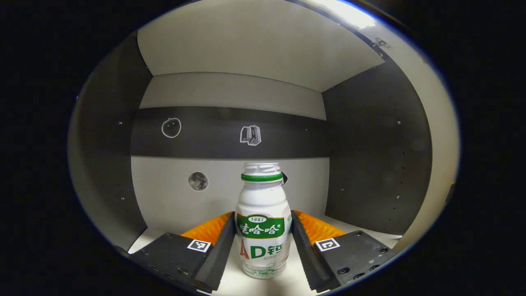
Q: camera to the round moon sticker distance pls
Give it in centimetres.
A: Roughly 22.6cm
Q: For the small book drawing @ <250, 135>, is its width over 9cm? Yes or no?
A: No
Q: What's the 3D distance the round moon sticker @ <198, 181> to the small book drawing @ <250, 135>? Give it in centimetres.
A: Roughly 14.7cm
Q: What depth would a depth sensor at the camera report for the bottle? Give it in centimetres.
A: Roughly 9.7cm
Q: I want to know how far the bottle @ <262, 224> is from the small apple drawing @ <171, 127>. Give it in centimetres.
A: Roughly 24.6cm
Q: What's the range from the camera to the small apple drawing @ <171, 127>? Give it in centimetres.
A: Roughly 21.2cm
